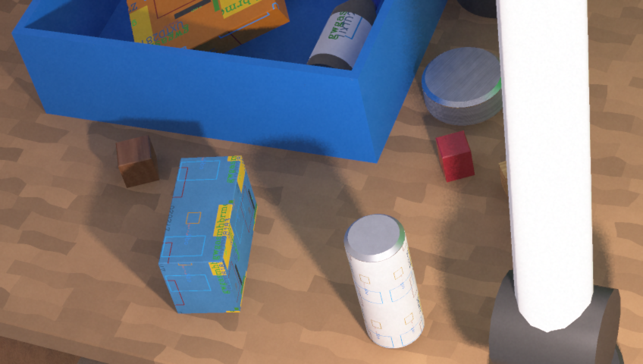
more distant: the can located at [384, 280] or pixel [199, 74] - pixel [199, 74]
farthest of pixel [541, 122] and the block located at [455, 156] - the block located at [455, 156]
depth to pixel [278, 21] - 1.70 m
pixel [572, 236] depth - 1.28 m
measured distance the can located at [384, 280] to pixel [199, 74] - 0.34 m
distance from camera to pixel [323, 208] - 1.63 m
